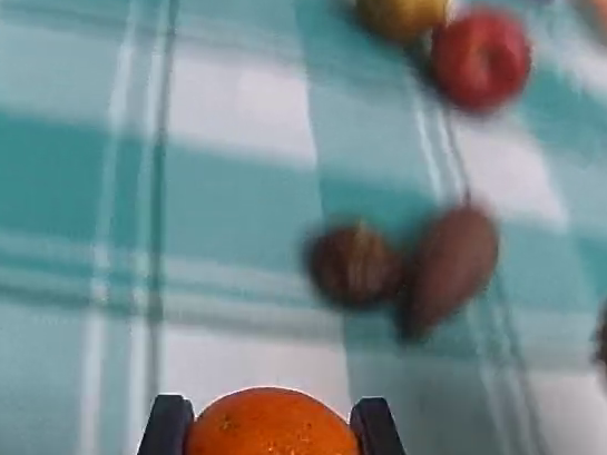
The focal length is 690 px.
Q1. If the frame were rotated by one half-turn, where would the dark round fruit at [351, 265] sit relative to the apple, left or right?
A1. right

Q2. Should the camera swing left or right to carry the sweet potato away from the centre of the view?
A2. left

Q3. A tray lid slides in from the camera's right side. Which is hidden first: the sweet potato or the dark round fruit at [351, 265]?
A3. the sweet potato

